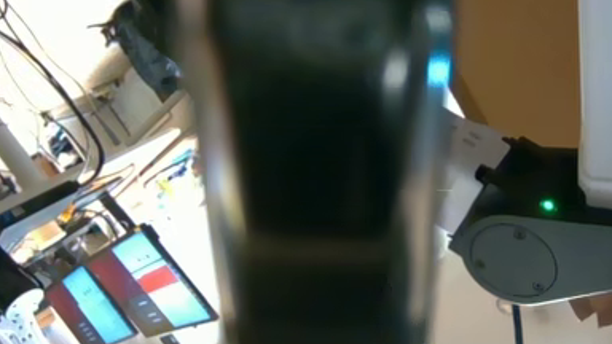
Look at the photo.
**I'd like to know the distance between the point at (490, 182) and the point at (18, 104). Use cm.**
Just about 211 cm.

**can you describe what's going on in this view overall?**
a blurry dark object with shiny edges fills the middle of the view, very close to the camera. on the left there's a cluttered work area with cables and lit screens, and on the right there's a grey and black device next to a brown surface.

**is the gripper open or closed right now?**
i can't tell, since the dark thing up close is too blurry to make out any separate fingers.

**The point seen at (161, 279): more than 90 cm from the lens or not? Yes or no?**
yes

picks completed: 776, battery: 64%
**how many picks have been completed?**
776 picks

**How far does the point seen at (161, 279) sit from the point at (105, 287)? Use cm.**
27 cm

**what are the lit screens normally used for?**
they're for showing pictures, text or programs from a computer.

